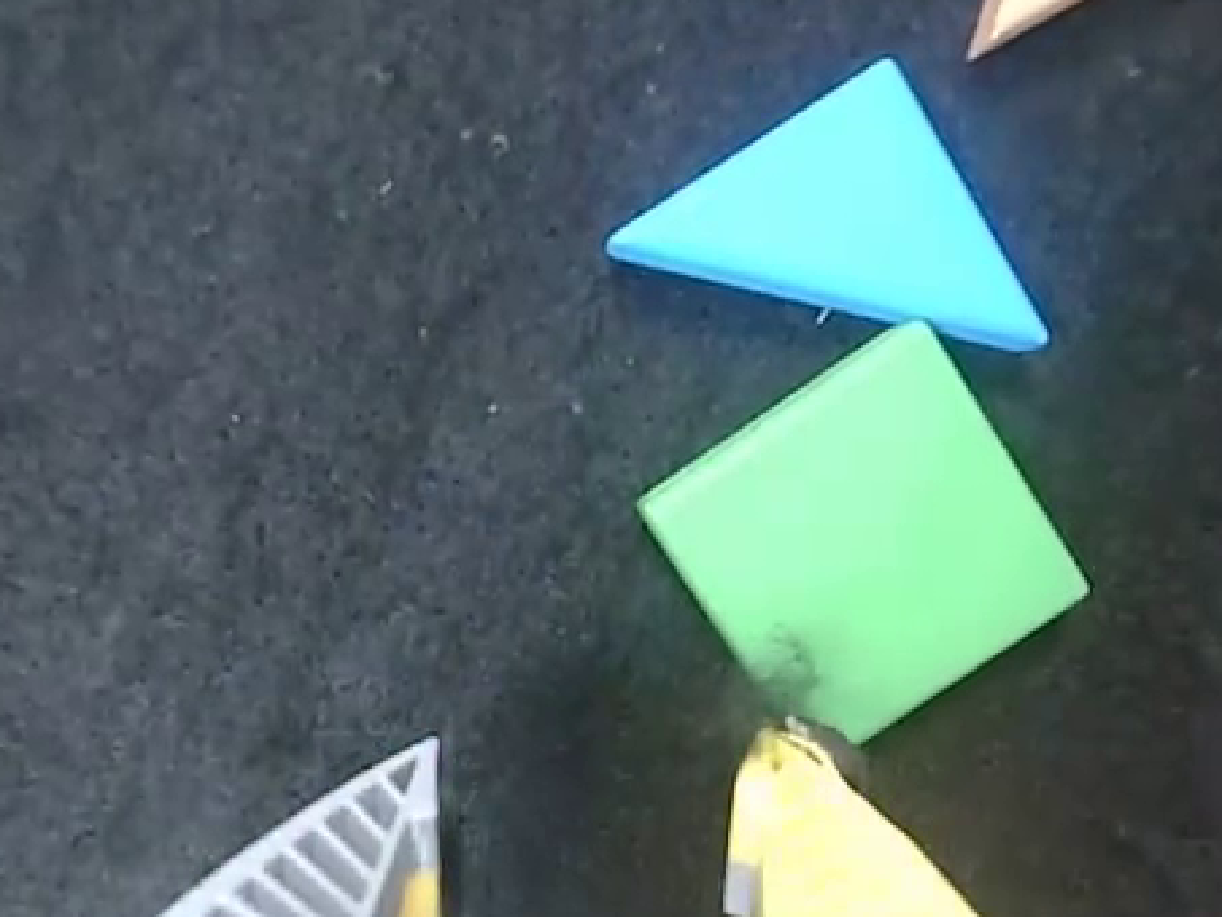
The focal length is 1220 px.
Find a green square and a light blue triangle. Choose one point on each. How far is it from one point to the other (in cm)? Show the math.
Green square: pixel (859, 540), depth ≈ 13.0 cm
Light blue triangle: pixel (848, 211), depth ≈ 12.8 cm
Offset across the image ≈ 3.4 cm
Depth offset = 13.0 − 12.8 = 0.2 cm
Straight-line distance = √(offset across the image² + depth offset²) = √(3.4² + 0.2²) = 3.4 cm
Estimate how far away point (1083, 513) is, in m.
0.136
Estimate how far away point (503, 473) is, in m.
0.135
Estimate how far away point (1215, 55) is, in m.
0.131
